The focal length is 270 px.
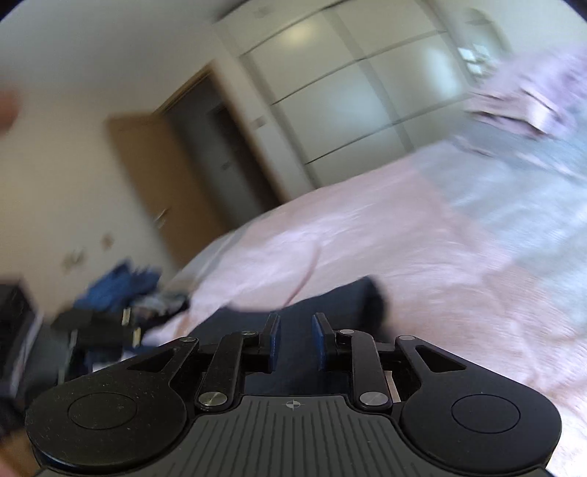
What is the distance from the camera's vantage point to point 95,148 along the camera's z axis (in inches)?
66.02

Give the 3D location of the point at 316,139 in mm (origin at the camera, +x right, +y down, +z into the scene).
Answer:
(181, -1096, 2422)

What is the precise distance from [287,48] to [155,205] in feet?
6.21

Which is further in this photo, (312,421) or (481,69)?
(481,69)

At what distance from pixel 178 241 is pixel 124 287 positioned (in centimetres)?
171.4

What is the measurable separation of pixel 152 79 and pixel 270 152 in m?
1.63

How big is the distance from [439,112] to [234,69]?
1.92 metres

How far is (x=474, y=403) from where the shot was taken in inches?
1.86

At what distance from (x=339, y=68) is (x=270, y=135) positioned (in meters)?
0.93

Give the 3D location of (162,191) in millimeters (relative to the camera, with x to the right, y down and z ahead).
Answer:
(-1247, -591, 2258)

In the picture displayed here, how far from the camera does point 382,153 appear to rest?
86.86 inches

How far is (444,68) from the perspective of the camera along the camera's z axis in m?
1.49

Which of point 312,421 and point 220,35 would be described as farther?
point 220,35

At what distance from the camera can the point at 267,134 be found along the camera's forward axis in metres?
2.45

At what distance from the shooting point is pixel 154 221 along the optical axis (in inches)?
83.26

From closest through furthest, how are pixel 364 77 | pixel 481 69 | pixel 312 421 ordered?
pixel 312 421
pixel 481 69
pixel 364 77

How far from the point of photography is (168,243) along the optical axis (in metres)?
2.21

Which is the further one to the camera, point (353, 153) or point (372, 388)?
point (353, 153)

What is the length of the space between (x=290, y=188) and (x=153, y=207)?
1.33 meters

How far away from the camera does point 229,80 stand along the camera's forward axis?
7.388 feet

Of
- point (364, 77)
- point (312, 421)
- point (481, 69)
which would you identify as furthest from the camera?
point (364, 77)

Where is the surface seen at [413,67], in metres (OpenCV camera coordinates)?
(0.914, -1.479, 1.634)

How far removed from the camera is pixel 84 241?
4.994ft
